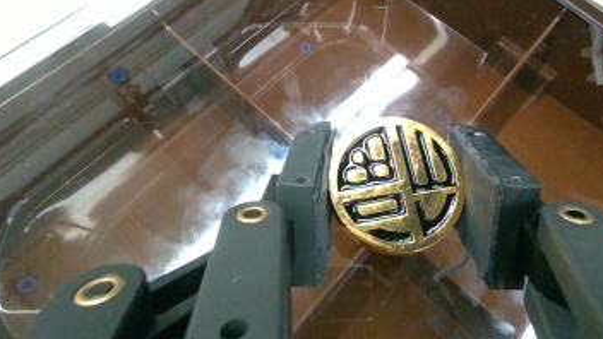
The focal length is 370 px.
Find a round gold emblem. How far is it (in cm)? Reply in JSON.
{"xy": [396, 177], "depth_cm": 9.1}
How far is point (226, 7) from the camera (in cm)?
18.1
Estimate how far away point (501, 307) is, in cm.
15.8
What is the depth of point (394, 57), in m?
0.205
